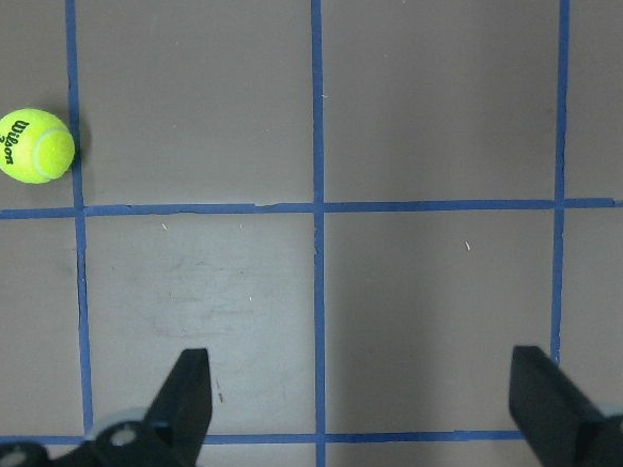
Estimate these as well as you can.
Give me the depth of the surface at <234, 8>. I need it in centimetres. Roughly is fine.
50 centimetres, roughly.
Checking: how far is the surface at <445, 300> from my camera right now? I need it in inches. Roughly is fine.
Roughly 20 inches.
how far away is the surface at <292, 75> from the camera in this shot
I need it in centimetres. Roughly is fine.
Somewhere near 50 centimetres.
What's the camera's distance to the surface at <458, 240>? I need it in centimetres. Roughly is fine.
Looks like 50 centimetres.
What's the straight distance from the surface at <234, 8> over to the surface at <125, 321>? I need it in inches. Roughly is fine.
Approximately 13 inches.
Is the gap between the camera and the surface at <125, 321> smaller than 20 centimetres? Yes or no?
no
